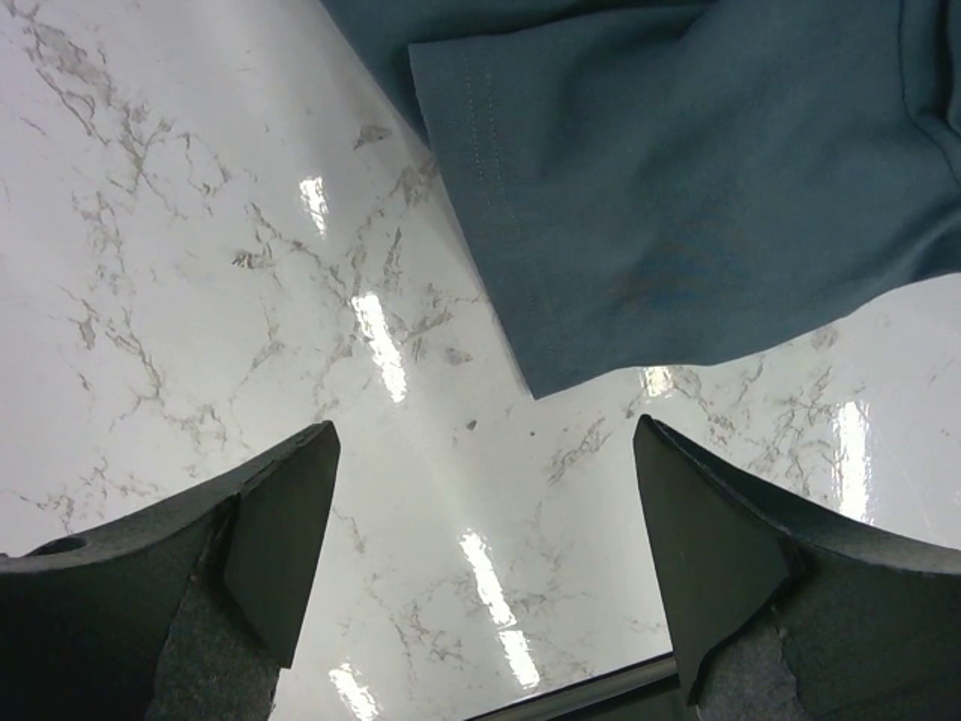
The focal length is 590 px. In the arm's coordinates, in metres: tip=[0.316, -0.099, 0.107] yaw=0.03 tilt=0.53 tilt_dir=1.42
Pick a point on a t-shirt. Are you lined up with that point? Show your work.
T-shirt: pixel (677, 194)
Where the gripper would land: (460, 324)
Gap right in the picture ≈ 0.081 m
Gap up in the picture ≈ 0.052 m
Picture right, in the arm's axes = (cos(yaw), sin(yaw)) = (cos(0.03), sin(0.03)) = (1.000, 0.030)
Picture up, in the arm's axes = (-sin(yaw), cos(yaw)) = (-0.030, 1.000)
Move = gap right × picture right + gap up × picture up = 0.081 × (1.000, 0.030) + 0.052 × (-0.030, 1.000) = (0.079, 0.054) m
Goal = tip + move = (0.316, -0.099) + (0.079, 0.054) = (0.395, -0.045) m
Length of the move = √(0.079² + 0.054²) = 0.096 m
Lined up (within 0.02 m)? 0.096 ≥ 0.02, so no
